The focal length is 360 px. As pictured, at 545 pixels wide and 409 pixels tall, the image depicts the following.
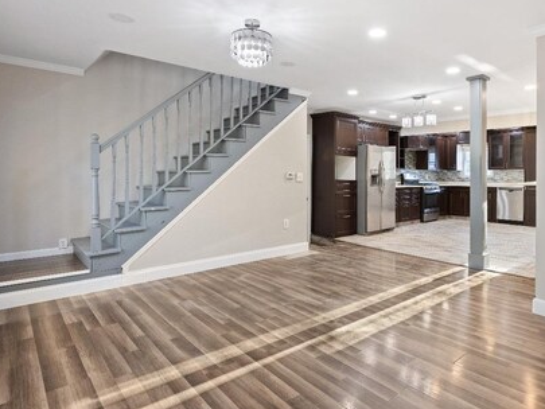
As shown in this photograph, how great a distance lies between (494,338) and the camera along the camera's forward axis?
244cm

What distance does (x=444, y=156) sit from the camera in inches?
348

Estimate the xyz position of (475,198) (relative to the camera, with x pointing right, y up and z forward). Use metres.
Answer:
(2.55, 0.07, 4.09)

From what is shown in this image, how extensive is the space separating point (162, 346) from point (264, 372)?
829 millimetres

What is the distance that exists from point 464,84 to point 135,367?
4.83 metres

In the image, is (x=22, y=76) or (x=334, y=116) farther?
(x=334, y=116)

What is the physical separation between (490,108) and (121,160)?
6631 millimetres

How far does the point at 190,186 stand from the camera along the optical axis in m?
4.65

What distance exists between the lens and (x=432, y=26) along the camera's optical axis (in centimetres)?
271

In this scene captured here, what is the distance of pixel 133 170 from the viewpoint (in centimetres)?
504

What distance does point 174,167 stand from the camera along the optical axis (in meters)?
5.27

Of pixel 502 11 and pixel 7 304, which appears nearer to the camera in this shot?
pixel 502 11

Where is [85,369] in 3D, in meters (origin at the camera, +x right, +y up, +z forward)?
(-1.09, -0.98, 2.51)

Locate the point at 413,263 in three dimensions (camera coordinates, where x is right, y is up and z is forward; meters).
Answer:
(1.93, -0.78, 4.62)

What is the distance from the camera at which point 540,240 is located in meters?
2.72

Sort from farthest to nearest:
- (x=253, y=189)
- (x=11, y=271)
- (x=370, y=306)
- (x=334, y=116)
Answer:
(x=334, y=116)
(x=253, y=189)
(x=11, y=271)
(x=370, y=306)

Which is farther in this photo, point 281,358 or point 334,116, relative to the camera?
point 334,116

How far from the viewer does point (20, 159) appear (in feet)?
14.9

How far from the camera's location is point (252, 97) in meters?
5.55

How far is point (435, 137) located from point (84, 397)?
9038 mm

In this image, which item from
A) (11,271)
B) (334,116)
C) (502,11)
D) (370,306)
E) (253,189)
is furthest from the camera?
(334,116)

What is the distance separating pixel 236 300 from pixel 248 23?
2490 mm

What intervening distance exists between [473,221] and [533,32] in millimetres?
2350
